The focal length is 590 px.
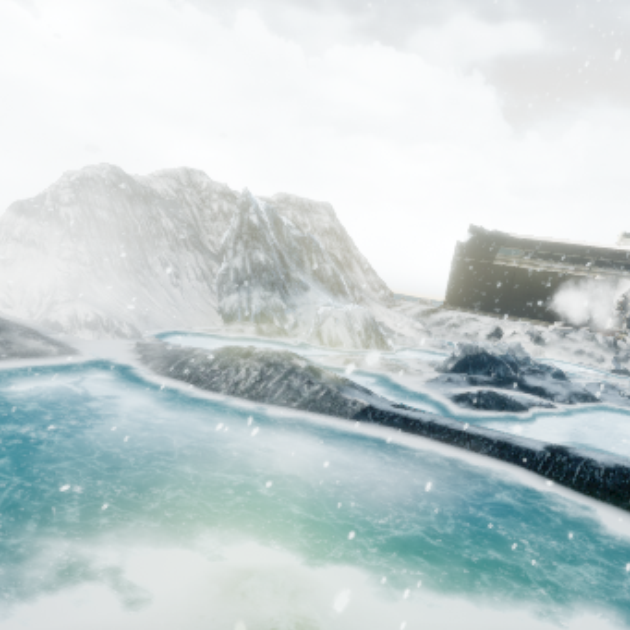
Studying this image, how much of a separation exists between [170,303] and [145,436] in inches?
473

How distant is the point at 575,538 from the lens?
8061 millimetres

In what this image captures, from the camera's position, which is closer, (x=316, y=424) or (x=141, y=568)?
(x=141, y=568)

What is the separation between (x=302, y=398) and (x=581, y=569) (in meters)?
6.48

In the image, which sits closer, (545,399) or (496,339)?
(545,399)

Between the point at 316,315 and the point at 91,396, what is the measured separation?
1101cm

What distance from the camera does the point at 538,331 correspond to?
27.3m

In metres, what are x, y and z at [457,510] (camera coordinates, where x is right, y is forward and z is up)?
(2.15, 8.60, -2.98)

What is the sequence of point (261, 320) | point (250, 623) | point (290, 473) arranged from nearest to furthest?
point (250, 623) → point (290, 473) → point (261, 320)

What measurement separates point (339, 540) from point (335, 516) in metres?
0.74

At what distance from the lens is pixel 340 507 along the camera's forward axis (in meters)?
8.21

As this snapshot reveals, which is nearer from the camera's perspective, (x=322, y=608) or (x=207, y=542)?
(x=322, y=608)

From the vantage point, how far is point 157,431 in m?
10.3

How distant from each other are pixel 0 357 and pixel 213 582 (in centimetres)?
937

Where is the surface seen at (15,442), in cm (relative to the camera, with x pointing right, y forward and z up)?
(-457, 884, -197)

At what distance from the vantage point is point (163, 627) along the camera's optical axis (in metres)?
4.74

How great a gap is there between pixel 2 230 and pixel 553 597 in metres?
19.4

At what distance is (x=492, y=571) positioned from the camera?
682 centimetres

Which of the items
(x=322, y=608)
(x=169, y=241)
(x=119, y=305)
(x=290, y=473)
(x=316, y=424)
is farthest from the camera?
(x=169, y=241)

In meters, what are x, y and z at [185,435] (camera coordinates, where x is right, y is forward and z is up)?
(-2.31, 10.34, -2.18)

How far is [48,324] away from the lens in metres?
16.4

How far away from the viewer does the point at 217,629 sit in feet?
15.5

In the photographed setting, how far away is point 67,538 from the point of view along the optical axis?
20.6 ft
